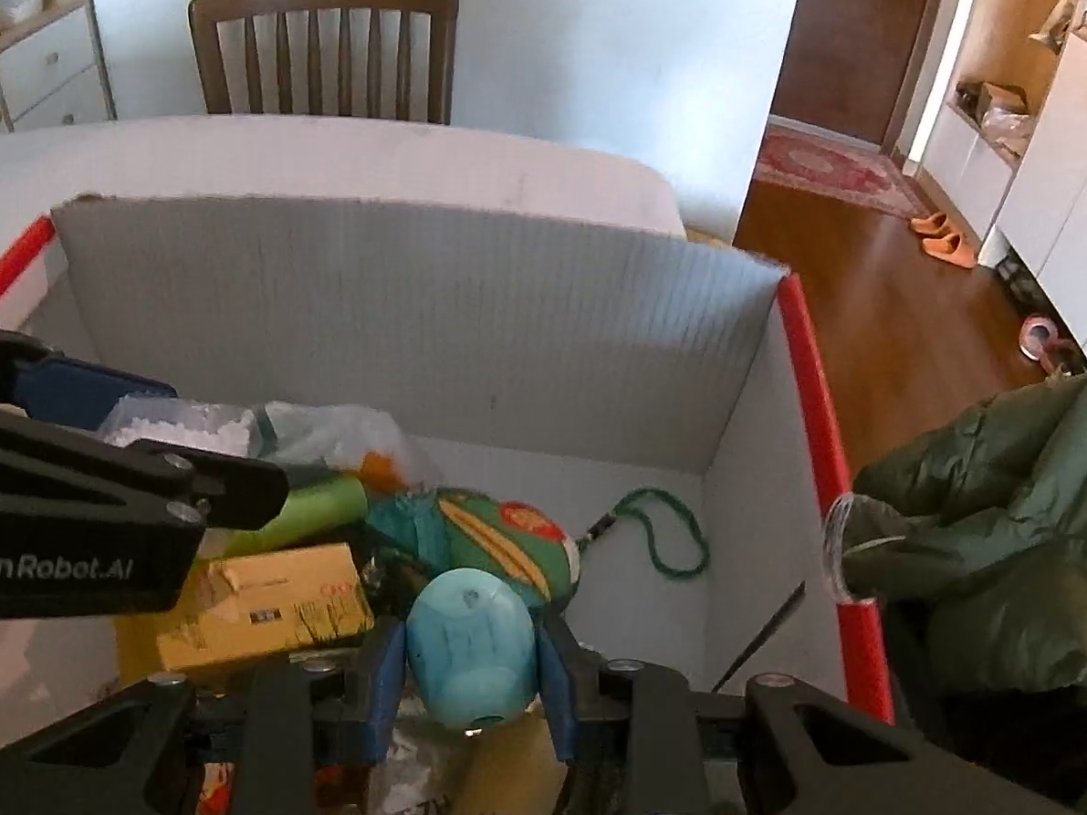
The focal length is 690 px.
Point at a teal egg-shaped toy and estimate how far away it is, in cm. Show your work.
Position in the image: (468, 630)
Endpoints: (447, 571), (497, 722)
Size in the image = sqrt((497 - 447)**2 + (722 - 571)**2) = 159 px
Physical size ~ 3.4 cm
Distance from the camera = focal length * physical size / size in the image = 690 * 3.4 / 159 = 14.8 cm
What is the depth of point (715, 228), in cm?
123.1
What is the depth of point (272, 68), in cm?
98.8
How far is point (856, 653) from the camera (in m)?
0.124
